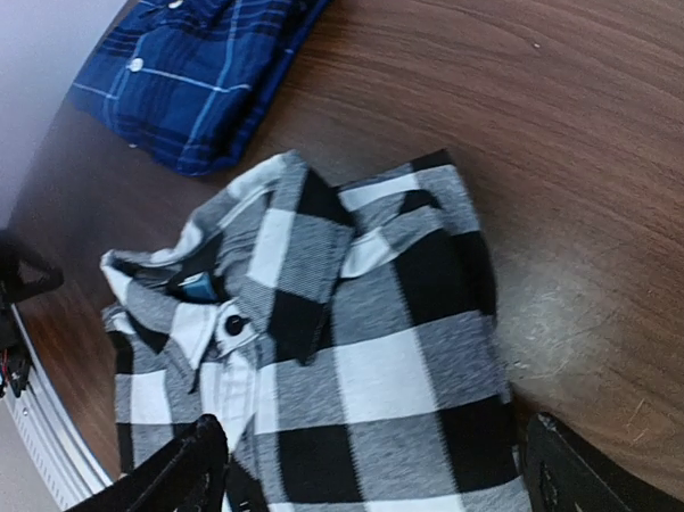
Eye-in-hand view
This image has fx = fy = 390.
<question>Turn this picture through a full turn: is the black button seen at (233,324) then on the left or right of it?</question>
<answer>left</answer>
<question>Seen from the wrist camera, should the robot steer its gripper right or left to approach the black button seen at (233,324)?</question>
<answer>left</answer>
